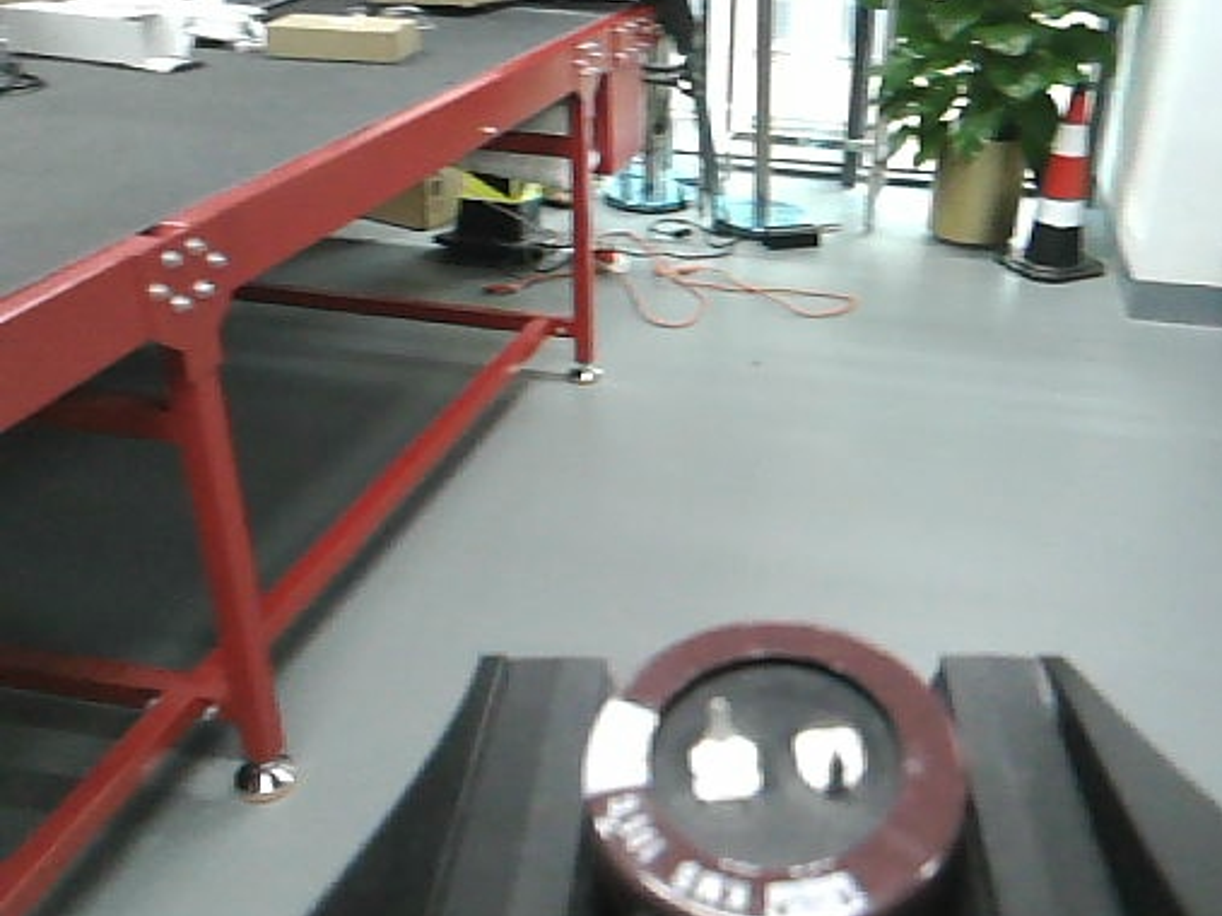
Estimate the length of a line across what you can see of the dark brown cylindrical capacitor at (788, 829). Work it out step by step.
True size ≈ 2.8 cm
Opposite edges: (584, 829), (965, 829)
Size in the image = 965 - 584 = 381 px
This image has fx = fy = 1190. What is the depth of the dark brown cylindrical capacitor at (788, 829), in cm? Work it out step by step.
Depth = focal length · true size / size in the image = 1190 · 2.8 / 381 = 8.7 cm
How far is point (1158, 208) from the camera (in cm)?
297.5
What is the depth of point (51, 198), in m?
1.31
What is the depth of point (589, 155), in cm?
244.4
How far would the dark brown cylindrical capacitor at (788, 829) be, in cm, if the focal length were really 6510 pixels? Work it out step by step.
Depth = focal length · true size / size in the image = 6510 · 2.8 / 381 = 47.8 cm
